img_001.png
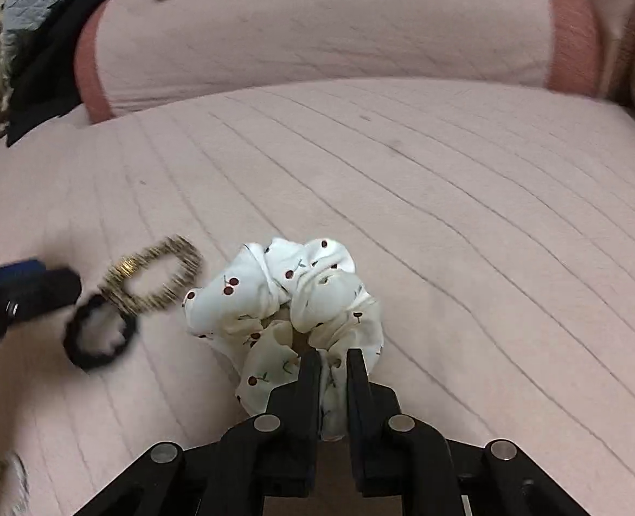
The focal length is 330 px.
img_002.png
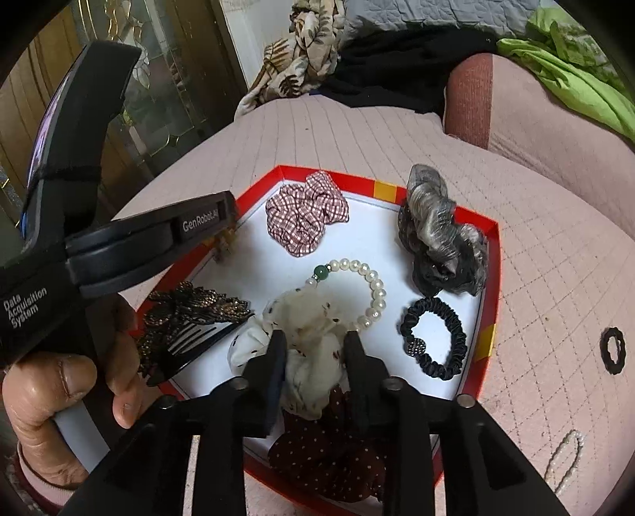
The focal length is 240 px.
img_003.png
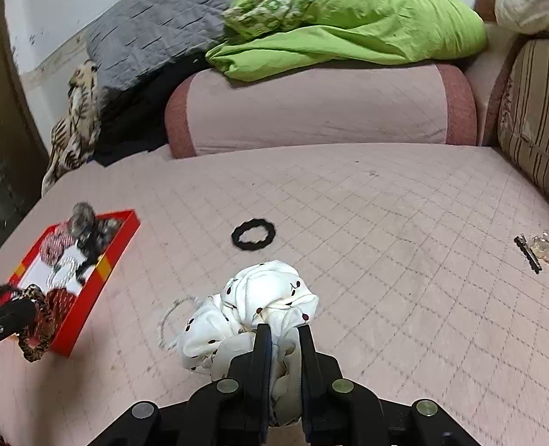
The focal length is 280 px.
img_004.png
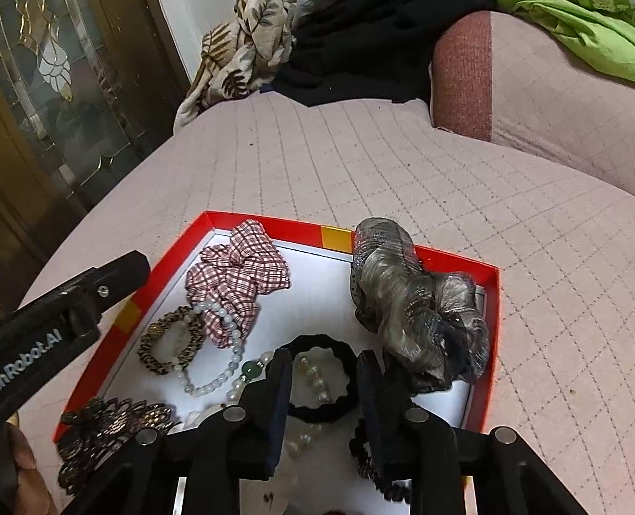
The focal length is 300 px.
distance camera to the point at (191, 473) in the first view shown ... 63 millimeters
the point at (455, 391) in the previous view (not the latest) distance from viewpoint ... 156 millimeters
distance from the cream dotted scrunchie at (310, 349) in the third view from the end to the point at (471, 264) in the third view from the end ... 122 millimeters
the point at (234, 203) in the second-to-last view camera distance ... 435 millimeters
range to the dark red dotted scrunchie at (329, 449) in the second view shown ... 106 millimeters
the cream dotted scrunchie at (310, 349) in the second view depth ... 112 millimeters
